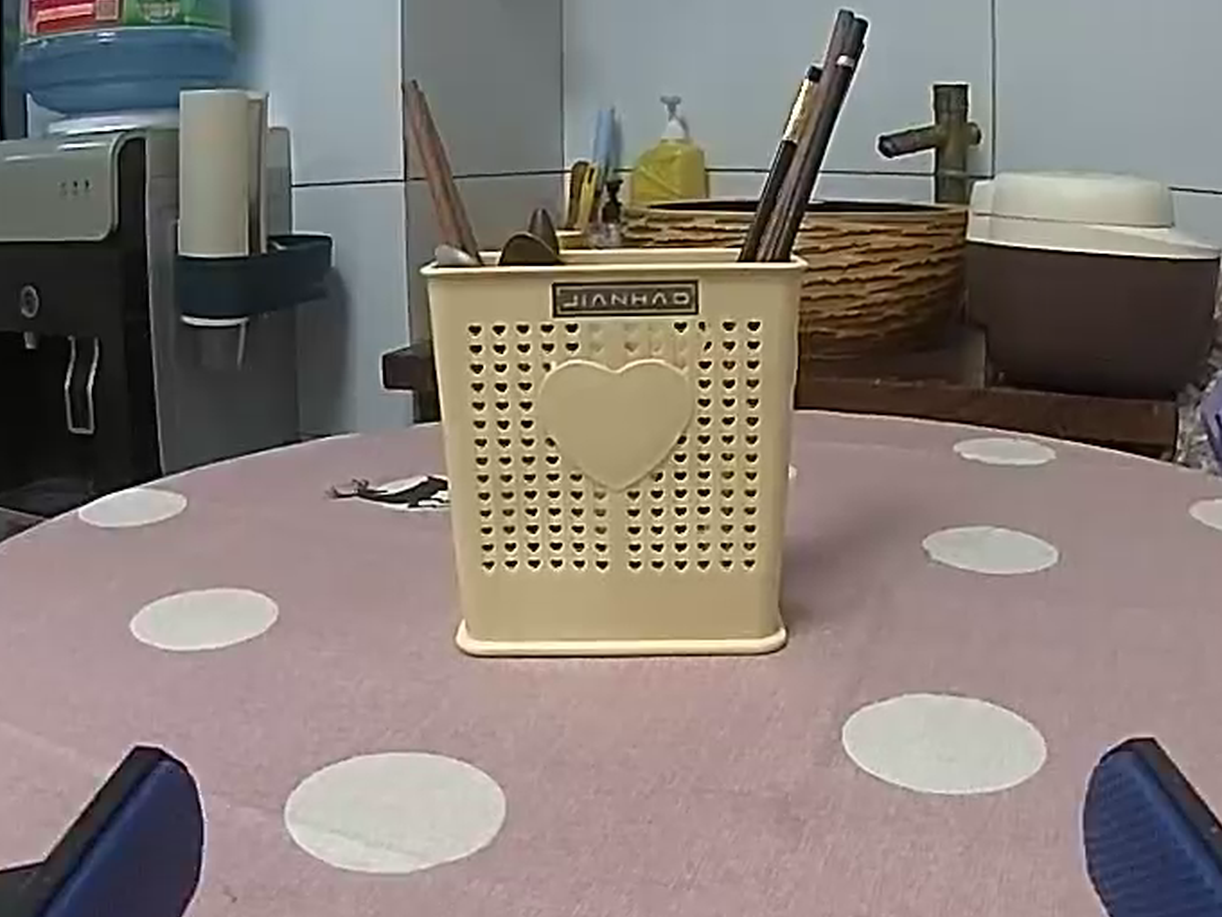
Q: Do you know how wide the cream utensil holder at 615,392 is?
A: about 0.129 metres
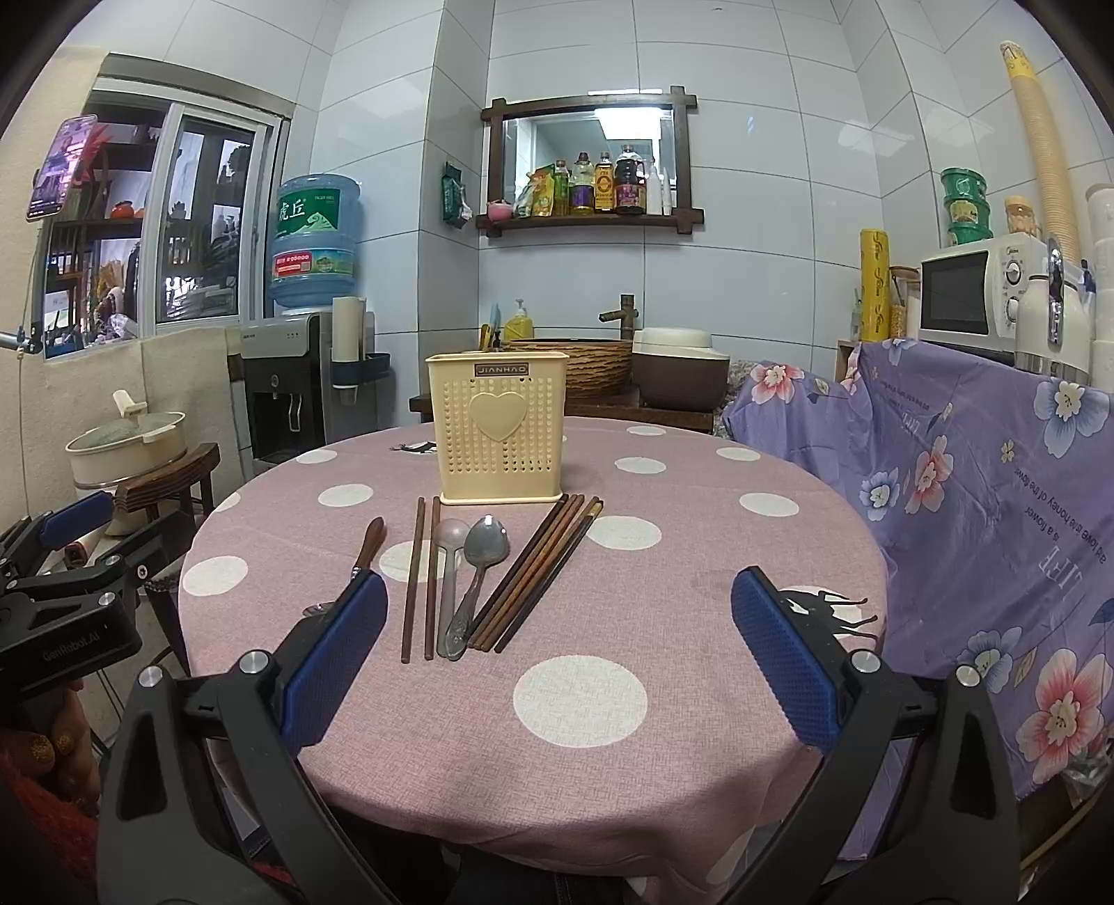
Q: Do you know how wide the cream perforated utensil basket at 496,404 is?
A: about 0.129 metres
